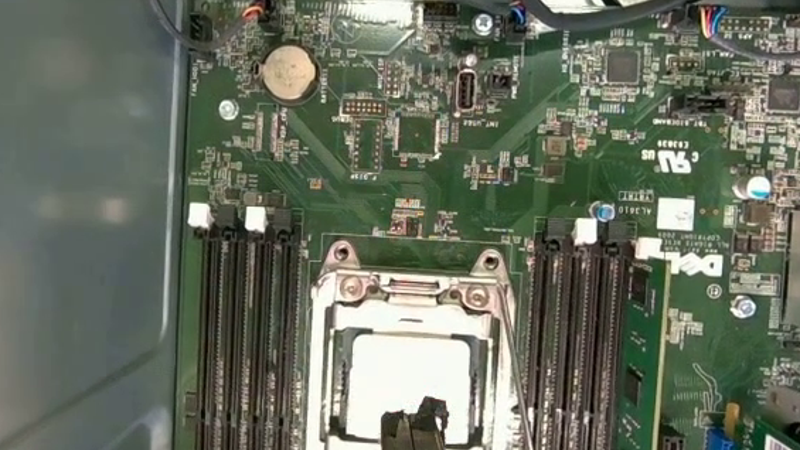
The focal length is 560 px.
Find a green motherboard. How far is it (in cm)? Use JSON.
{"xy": [429, 137], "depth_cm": 21.2}
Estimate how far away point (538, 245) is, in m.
0.208
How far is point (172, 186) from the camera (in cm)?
21.1
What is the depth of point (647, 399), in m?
0.182
